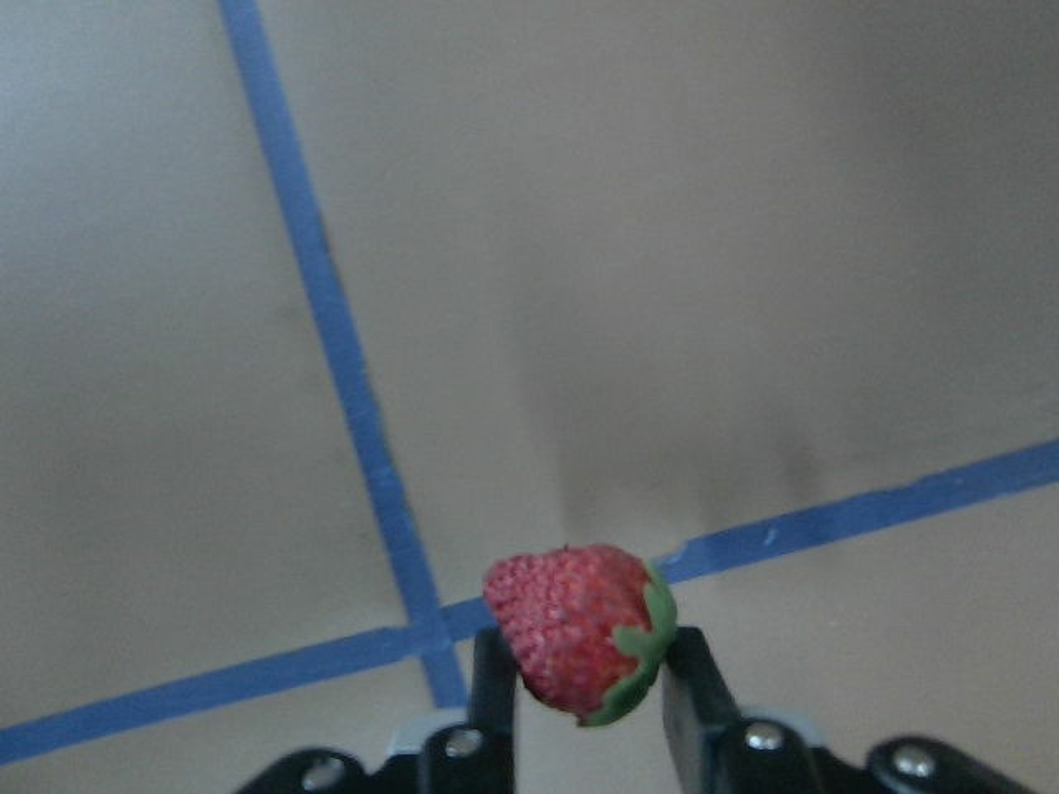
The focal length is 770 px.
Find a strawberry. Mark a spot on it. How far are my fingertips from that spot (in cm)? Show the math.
Where the fingertips would meet: at (590, 676), depth ~ 16.0 cm
Strawberry: at (586, 616), depth ~ 13.8 cm
Forward = object depth - fingertip depth = 13.8 - 16.0 = -2.2 cm
Right of the fingertips ~ -0.2 cm
Down from the fingertips ~ -1.9 cm
Straight-line distance = sqrt(forward**2 + right**2 + down**2) = sqrt((-2.2)**2 + (-0.2)**2 + (-1.9)**2) = 2.9 cm
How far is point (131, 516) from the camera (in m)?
0.223
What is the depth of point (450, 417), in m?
0.207
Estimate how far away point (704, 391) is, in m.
0.196
